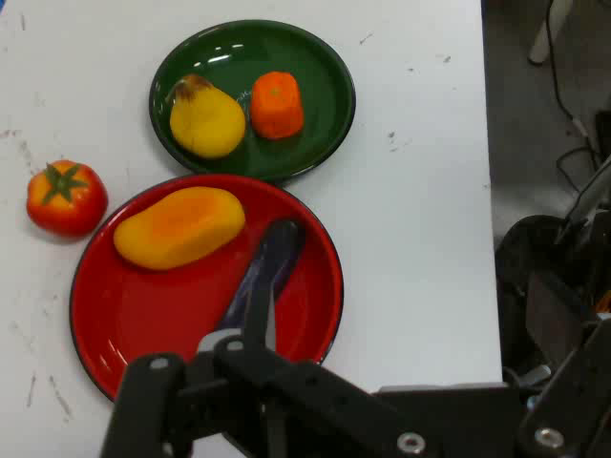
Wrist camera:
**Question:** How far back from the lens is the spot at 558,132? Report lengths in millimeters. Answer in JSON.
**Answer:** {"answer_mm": 1387}

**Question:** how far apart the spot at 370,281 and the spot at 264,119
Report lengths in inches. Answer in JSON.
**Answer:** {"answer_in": 8.1}

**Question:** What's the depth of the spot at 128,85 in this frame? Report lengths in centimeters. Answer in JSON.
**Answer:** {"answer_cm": 67.3}

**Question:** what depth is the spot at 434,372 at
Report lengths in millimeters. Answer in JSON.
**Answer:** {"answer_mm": 538}

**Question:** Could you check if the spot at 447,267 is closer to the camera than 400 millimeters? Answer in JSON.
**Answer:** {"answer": false}

